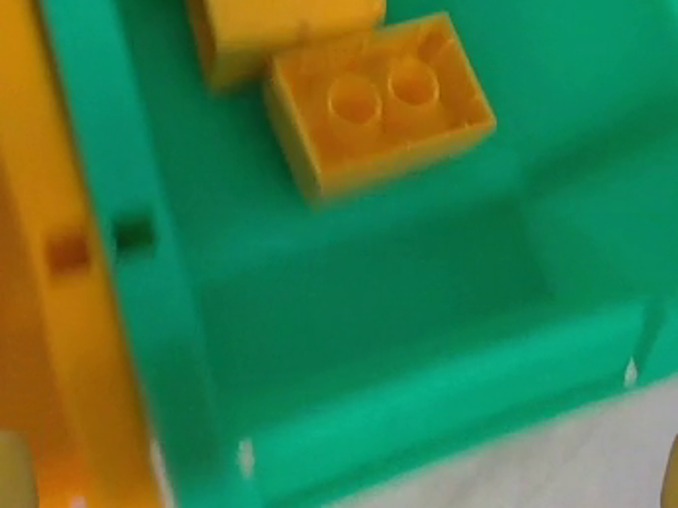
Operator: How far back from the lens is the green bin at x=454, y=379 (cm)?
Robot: 15.7
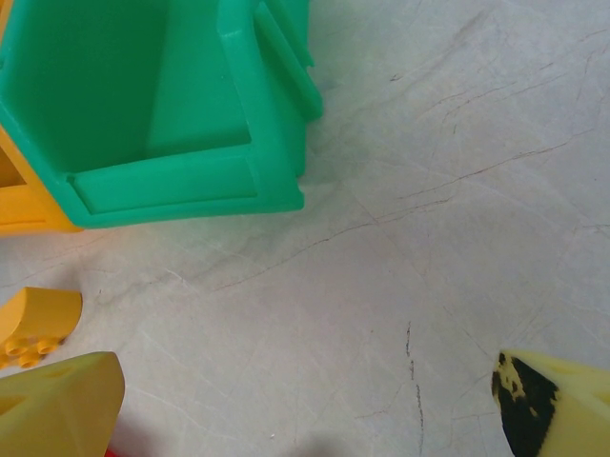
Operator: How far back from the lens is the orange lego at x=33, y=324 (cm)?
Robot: 19.1
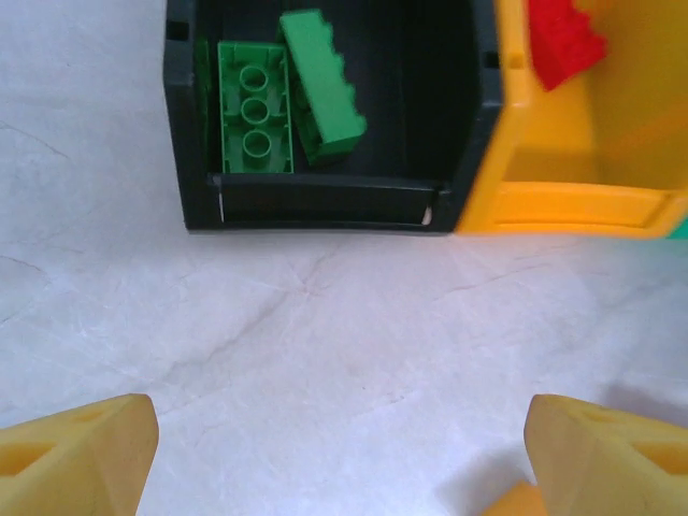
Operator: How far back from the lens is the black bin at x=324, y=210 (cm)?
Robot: 18.2
